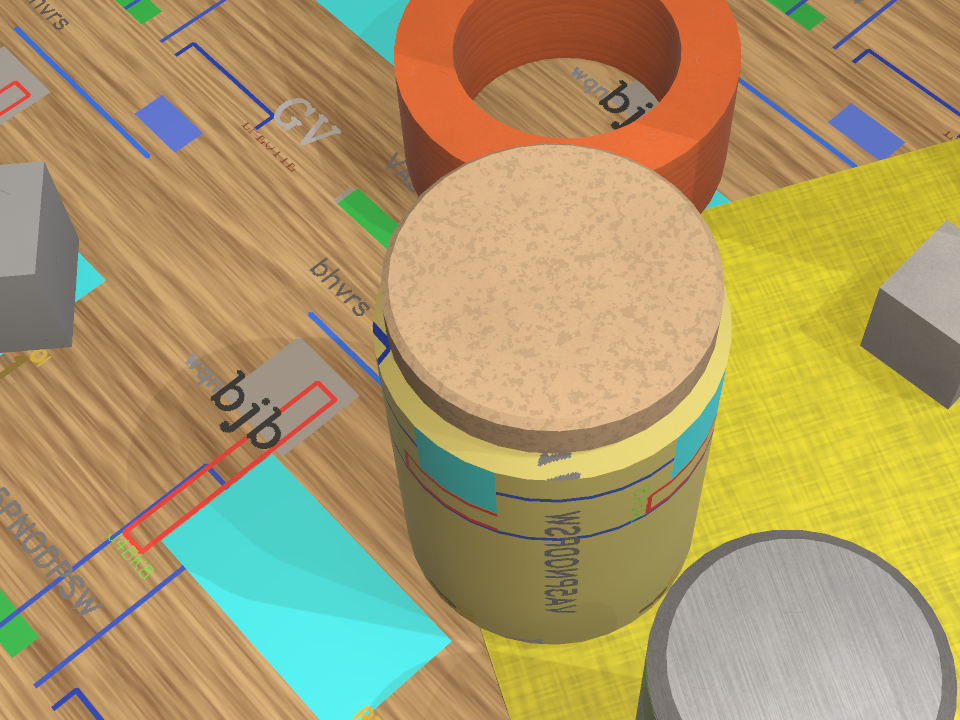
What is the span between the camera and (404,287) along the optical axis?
36.8cm

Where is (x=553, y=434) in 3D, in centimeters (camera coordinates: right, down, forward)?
(1.7, 1.7, 35.1)

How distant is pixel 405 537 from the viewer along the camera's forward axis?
1.592 ft

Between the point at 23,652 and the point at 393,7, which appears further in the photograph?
the point at 393,7

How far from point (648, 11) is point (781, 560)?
0.255m

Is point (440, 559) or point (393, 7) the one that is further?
point (393, 7)

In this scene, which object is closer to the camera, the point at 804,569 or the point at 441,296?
the point at 804,569

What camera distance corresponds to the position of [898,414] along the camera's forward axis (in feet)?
1.635

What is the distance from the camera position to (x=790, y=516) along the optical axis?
48.2 centimetres

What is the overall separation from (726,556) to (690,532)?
0.106m

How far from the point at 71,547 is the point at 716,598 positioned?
232 millimetres

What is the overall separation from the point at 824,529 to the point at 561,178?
161 mm

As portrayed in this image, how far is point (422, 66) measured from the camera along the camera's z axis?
0.516 meters

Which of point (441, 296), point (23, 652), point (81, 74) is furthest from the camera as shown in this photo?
point (81, 74)

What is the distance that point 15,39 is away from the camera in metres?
0.596

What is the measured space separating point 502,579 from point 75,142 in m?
0.255

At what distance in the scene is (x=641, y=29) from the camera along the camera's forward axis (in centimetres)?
54.8

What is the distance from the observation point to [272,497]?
494mm

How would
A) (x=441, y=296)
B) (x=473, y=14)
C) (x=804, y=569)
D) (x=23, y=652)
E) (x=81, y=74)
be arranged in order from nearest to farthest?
(x=804, y=569) < (x=441, y=296) < (x=23, y=652) < (x=473, y=14) < (x=81, y=74)

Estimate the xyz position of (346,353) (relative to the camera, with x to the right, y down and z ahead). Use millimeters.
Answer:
(-44, -2, 520)

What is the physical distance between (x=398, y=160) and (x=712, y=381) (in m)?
0.219

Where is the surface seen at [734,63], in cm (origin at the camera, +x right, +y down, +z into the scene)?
(8.4, -9.7, 51.2)

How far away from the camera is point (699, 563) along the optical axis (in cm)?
34.7
